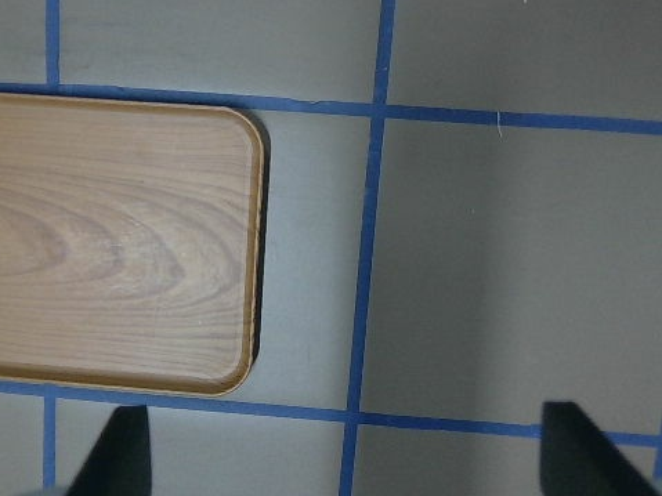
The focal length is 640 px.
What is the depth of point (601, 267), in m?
0.478
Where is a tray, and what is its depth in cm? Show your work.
Pixel: (53, 238)
Endpoints: (46, 381), (65, 98)
Size in pixels = sqrt((65 - 46)^2 + (381 - 98)^2) = 284 px
Real size: about 22.6 cm
Distance from the camera = focal length * real size / size in pixels = 640 * 22.6 / 284 = 50.9 cm
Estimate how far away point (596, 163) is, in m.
0.467
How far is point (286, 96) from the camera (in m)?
0.471
